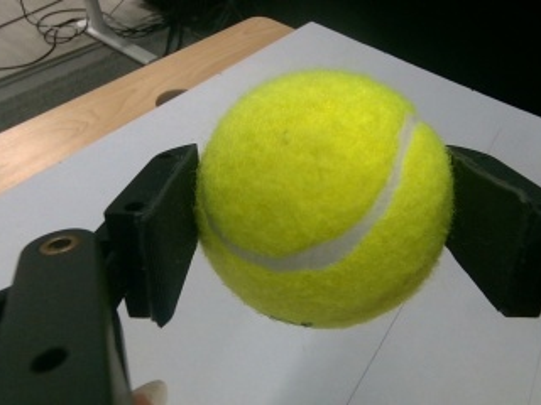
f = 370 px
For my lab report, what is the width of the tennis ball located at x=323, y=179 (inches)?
About 2.5 in

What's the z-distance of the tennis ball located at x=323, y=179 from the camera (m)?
About 0.075 m

